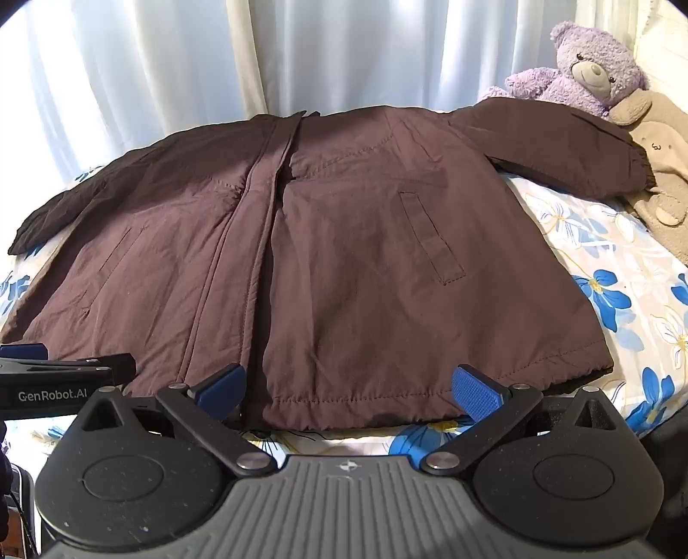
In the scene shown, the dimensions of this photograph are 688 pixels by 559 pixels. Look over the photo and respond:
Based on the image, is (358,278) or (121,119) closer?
(358,278)

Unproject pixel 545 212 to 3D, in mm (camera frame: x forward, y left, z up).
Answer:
(333, -240, 104)

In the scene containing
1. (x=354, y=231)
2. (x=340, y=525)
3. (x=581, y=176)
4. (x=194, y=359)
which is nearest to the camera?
(x=340, y=525)

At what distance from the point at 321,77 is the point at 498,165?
39.5 centimetres

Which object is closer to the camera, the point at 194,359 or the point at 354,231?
the point at 194,359

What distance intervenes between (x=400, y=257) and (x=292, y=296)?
0.092 metres

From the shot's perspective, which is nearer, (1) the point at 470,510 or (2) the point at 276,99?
(1) the point at 470,510

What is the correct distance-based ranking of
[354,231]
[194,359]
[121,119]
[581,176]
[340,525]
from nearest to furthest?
1. [340,525]
2. [194,359]
3. [354,231]
4. [581,176]
5. [121,119]

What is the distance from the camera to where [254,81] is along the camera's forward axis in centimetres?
49.8

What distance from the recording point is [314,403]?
186 millimetres

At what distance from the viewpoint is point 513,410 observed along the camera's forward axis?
0.242ft

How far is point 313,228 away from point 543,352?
0.681 ft

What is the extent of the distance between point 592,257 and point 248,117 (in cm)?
65.2

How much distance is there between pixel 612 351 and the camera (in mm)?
208

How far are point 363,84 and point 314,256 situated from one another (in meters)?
0.524

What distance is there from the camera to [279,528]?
1.55 inches

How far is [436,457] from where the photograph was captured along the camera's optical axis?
2.31 inches

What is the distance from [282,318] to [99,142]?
78.4cm

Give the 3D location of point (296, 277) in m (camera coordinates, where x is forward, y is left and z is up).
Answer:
(0.236, 0.040, 0.014)

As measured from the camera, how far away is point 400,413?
0.611ft

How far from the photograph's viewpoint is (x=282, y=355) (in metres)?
0.201

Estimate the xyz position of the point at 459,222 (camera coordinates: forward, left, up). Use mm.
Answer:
(283, -102, 70)

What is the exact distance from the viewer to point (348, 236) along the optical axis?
0.859 feet
